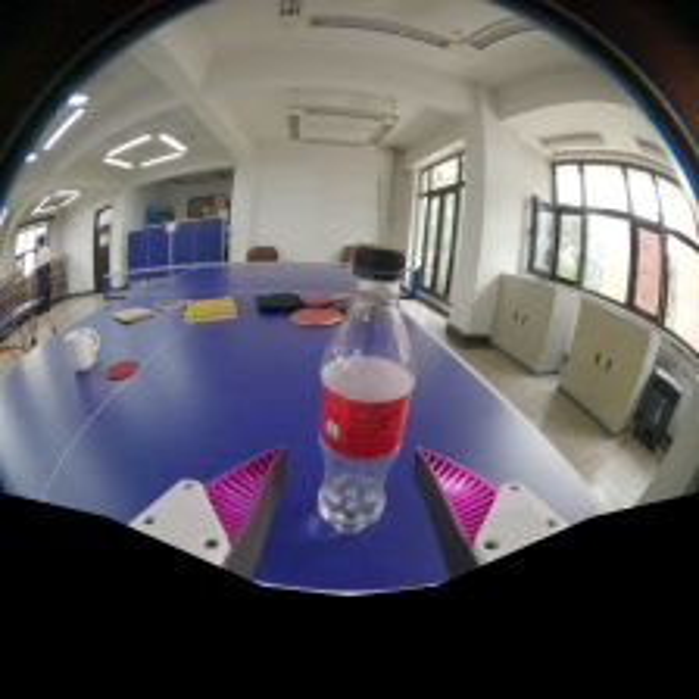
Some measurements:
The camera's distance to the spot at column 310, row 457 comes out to 1 ft.
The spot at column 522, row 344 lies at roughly 8 ft from the camera.
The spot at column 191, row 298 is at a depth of 4 ft.
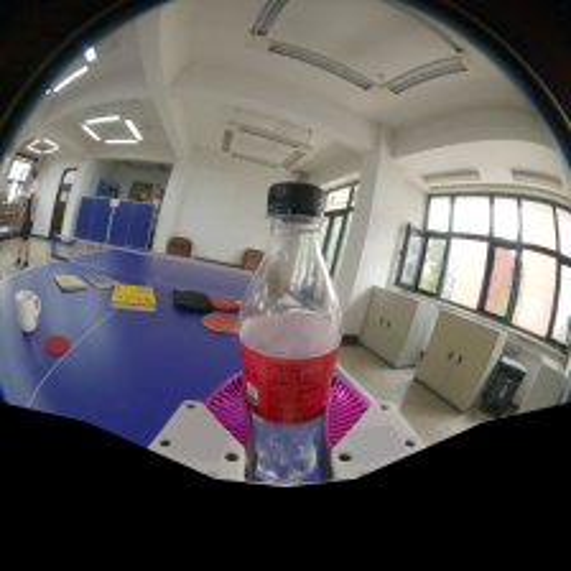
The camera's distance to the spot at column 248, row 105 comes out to 8 ft.
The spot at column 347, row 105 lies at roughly 8 ft from the camera.
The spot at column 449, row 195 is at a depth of 10 ft.
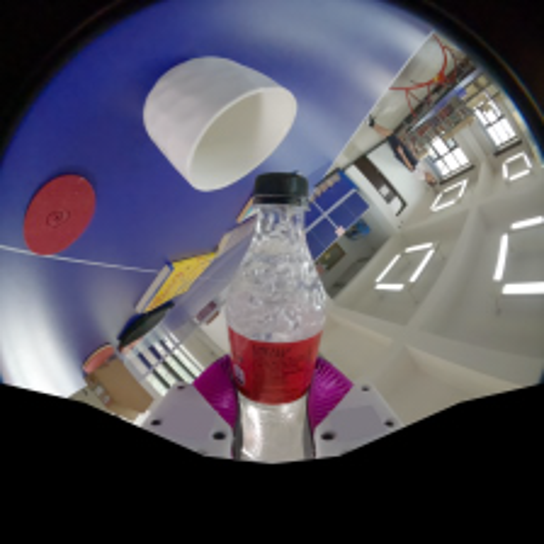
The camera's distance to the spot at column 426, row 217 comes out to 22 ft.
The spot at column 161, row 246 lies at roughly 1 ft from the camera.
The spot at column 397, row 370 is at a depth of 8 ft.
